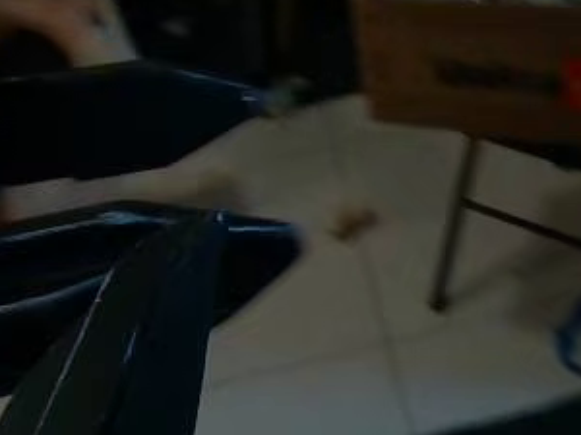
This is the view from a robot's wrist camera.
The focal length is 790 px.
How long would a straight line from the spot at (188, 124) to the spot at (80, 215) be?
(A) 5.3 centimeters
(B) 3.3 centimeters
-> (B)
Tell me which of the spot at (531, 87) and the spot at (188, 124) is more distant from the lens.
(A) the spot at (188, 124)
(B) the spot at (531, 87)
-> (B)
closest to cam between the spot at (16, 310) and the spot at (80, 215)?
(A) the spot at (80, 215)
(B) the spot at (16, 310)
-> (B)
